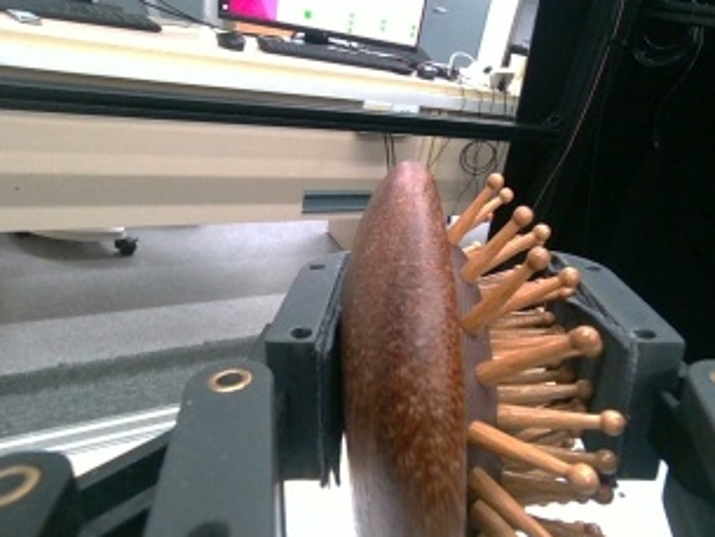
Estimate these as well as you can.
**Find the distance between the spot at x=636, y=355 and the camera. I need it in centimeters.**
Maybe 7.7 centimeters.

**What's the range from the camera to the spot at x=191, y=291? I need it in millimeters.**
About 1640 millimeters.

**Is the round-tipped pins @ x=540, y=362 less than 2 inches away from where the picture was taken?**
no

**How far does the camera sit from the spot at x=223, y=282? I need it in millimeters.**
Maybe 1712 millimeters.

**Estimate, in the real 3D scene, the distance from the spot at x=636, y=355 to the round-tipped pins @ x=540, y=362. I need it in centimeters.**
Looks like 1.5 centimeters.

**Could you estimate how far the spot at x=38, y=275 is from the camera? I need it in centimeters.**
About 159.8 centimeters.

